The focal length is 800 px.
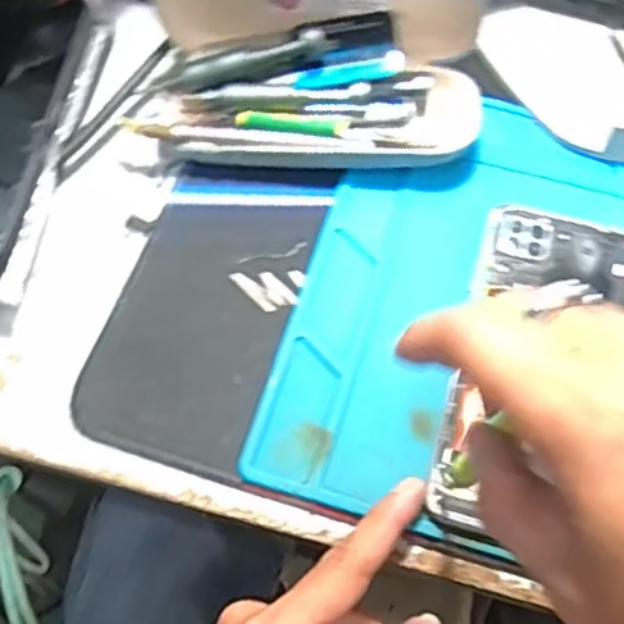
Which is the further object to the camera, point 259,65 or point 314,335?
point 259,65

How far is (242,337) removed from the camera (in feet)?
1.228

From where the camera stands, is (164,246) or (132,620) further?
(132,620)

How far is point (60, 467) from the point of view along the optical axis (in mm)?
353

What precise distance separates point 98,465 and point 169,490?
0.033m

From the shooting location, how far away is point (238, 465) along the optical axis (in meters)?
0.342

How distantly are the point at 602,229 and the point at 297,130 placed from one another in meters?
0.158

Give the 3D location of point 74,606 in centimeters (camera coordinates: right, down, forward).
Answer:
(-14.7, 18.3, 51.3)

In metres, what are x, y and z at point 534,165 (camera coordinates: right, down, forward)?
(0.115, -0.075, 0.407)

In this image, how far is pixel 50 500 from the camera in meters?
0.659

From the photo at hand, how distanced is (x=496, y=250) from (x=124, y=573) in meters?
0.310

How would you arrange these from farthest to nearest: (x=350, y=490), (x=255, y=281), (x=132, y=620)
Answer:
(x=132, y=620) → (x=255, y=281) → (x=350, y=490)

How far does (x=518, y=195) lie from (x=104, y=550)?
34.2 cm

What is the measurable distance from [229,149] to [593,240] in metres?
0.184

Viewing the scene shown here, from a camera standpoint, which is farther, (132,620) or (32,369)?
(132,620)

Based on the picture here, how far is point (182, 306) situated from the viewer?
381 millimetres

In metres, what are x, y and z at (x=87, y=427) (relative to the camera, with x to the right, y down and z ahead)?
(-0.097, 0.050, 0.354)

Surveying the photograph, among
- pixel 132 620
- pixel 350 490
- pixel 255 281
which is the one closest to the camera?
pixel 350 490

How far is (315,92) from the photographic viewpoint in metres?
0.402

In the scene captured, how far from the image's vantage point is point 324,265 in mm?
385

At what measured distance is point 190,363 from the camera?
0.368 metres

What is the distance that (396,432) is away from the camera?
350mm

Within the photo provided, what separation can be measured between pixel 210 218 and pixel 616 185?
206 millimetres
